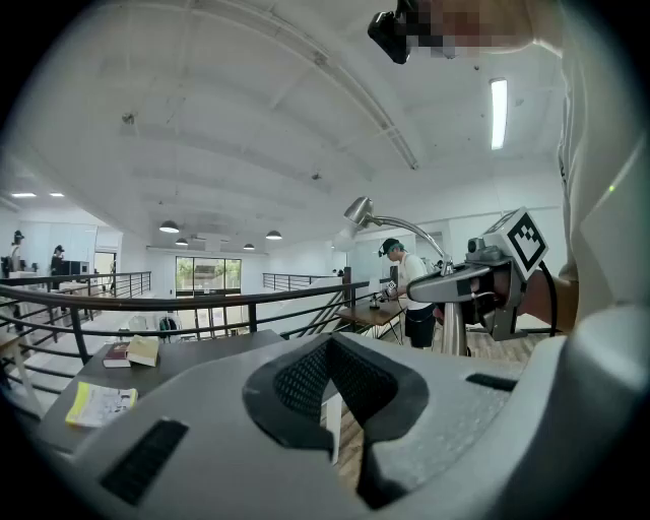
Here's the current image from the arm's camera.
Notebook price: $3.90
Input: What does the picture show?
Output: A fisheye view from a gripper shows a bright white room with black railings, books on a dark table, a metal lamp and a person in a cap standing at another table.
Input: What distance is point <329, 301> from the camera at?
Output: Around 3.88 meters
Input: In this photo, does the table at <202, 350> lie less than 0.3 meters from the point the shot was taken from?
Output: No
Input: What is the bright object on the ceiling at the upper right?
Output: A long light fixture
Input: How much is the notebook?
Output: $3.90
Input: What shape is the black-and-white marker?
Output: The black-and-white marker is square.
